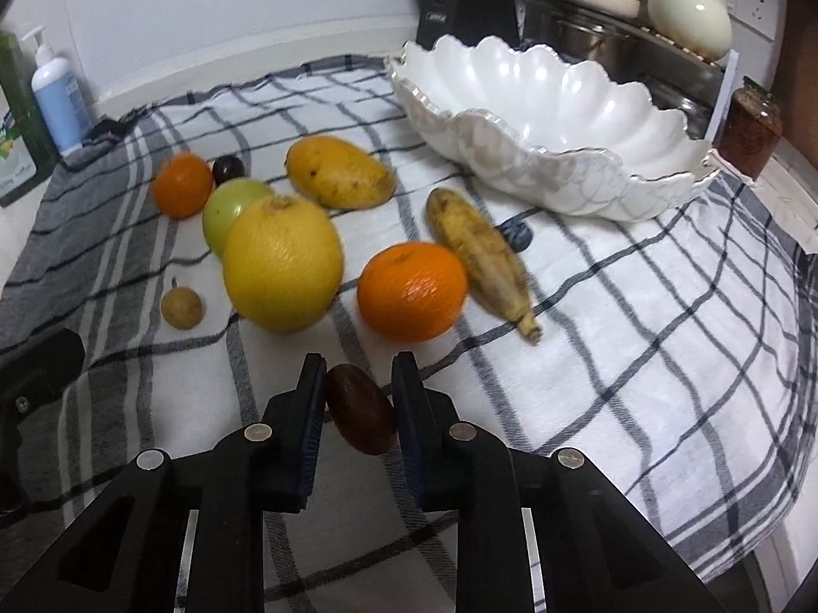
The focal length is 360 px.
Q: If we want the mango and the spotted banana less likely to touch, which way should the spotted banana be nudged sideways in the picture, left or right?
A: right
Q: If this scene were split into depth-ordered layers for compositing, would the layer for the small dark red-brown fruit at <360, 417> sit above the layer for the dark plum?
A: yes
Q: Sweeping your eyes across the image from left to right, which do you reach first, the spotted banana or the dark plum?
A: the dark plum
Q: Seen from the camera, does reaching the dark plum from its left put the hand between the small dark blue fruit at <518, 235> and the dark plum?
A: no
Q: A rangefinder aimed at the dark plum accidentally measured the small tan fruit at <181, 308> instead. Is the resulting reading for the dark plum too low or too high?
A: too low
